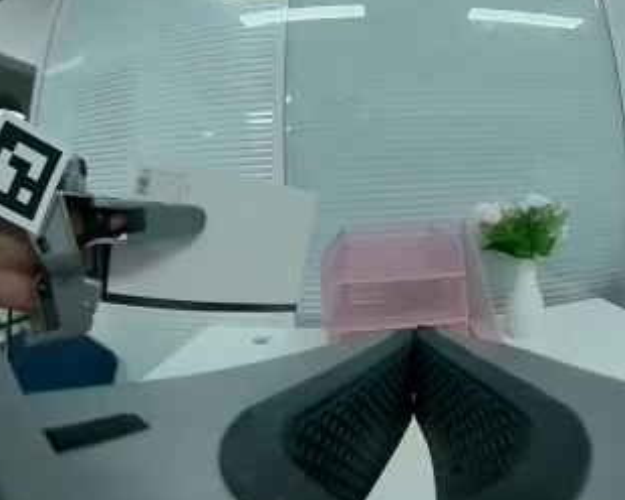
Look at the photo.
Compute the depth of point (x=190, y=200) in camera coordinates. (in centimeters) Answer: Roughly 29.0 centimeters.
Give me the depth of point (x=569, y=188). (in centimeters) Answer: Roughly 66.9 centimeters.
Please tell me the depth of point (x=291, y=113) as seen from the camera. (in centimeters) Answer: Somewhere near 81.3 centimeters.
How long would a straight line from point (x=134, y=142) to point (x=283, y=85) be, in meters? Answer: 0.540 meters or so.
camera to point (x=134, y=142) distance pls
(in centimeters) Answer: I'd say 96.0 centimeters.
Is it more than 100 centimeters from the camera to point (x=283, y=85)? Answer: no
